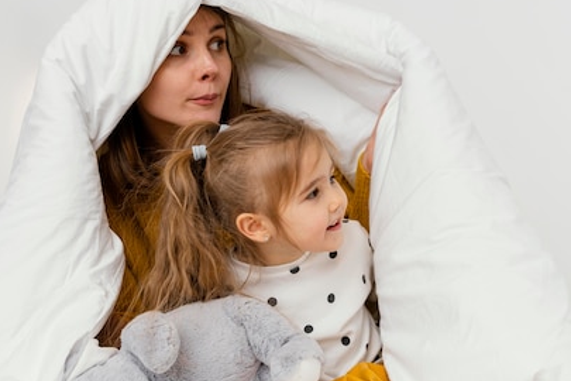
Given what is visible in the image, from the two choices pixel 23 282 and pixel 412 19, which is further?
pixel 412 19

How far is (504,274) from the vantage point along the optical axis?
1126 millimetres

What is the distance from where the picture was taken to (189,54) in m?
1.47

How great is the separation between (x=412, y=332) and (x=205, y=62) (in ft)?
1.63

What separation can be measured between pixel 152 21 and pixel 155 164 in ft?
0.62

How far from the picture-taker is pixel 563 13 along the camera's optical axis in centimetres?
198

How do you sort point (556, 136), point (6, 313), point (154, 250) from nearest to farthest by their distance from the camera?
point (6, 313) < point (154, 250) < point (556, 136)

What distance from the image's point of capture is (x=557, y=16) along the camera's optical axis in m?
1.98

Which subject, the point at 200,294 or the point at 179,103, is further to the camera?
the point at 179,103

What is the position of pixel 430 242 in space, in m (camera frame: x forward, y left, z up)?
(1.21, -0.17, -0.06)

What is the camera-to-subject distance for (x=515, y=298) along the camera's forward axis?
3.62 feet

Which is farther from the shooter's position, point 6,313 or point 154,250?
point 154,250

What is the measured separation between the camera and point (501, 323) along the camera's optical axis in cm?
108

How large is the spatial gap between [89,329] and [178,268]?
0.13 metres

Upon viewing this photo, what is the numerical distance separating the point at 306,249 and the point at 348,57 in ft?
1.01

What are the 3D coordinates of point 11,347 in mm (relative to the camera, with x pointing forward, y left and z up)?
(1151, 304, -175)

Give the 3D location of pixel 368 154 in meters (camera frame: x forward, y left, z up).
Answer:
(1.46, -0.12, 0.05)

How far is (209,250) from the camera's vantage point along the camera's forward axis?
123cm

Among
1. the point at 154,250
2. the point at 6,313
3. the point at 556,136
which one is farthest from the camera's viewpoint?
the point at 556,136

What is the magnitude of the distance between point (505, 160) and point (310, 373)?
38.8 inches

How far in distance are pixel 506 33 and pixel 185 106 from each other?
78cm

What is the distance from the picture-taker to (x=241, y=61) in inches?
62.3

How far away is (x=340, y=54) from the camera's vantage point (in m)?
1.42
